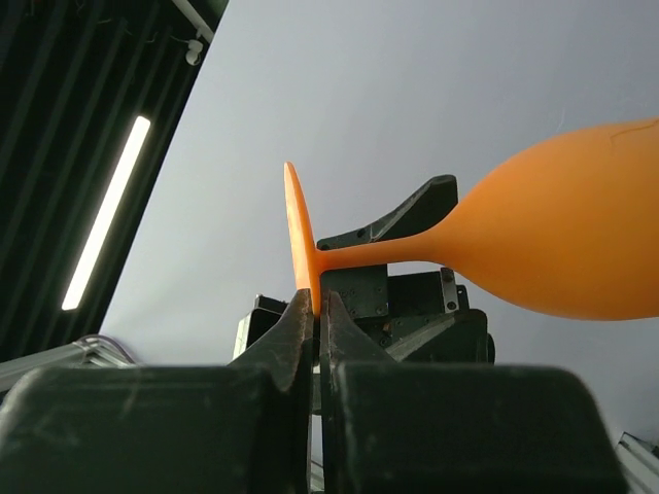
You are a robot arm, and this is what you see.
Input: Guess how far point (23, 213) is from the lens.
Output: approx. 1.998 metres
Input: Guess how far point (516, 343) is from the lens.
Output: approx. 0.670 metres
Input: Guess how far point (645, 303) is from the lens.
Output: approx. 0.136 metres
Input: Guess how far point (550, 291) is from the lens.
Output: approx. 0.145 metres
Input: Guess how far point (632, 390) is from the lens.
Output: approx. 0.635 metres
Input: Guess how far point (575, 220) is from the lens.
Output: approx. 0.134 metres
